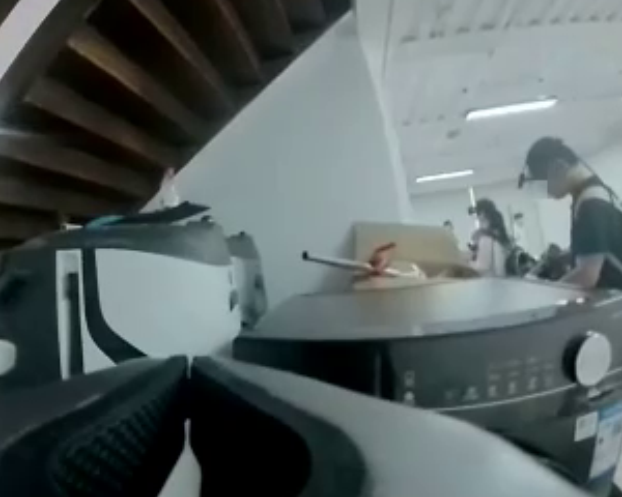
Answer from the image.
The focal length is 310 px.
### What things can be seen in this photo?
Stairs, a machine with a dial, a white and black object, a cardboard box, people, ceiling lights, gripper jaws

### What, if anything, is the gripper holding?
Nothing

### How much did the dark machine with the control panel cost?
I can't tell its price from the photo.

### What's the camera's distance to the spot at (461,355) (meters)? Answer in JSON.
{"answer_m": 0.41}

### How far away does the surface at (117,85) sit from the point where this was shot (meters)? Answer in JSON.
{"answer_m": 1.07}

